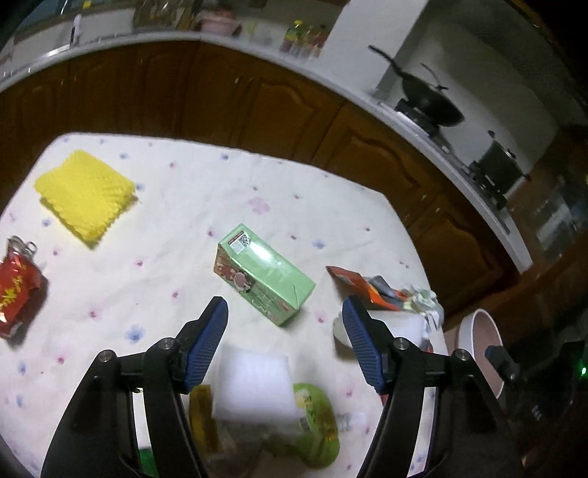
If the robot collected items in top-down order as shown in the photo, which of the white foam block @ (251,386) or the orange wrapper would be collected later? the white foam block
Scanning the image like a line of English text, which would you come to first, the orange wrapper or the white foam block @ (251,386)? the white foam block
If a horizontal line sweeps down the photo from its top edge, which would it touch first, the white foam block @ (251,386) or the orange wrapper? the orange wrapper
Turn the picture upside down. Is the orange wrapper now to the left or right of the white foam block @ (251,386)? left
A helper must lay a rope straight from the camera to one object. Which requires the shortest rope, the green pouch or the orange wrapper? the green pouch
